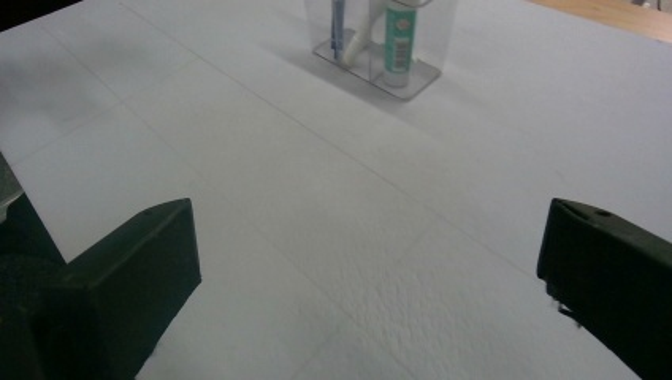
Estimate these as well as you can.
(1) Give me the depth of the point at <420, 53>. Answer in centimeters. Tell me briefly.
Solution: The point at <420, 53> is at a depth of 27 cm.
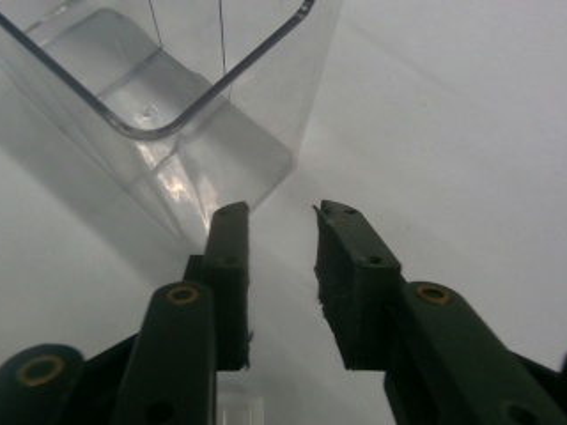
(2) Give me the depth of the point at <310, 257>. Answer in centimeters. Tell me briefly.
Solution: The point at <310, 257> is at a depth of 15 cm.
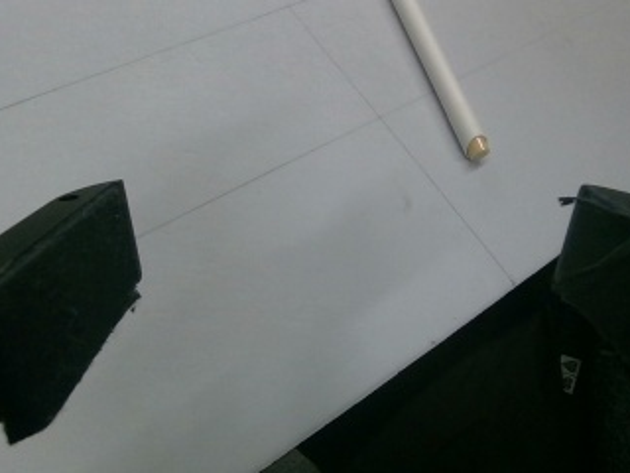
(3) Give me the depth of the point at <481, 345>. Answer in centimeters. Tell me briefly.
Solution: The point at <481, 345> is at a depth of 19 cm.
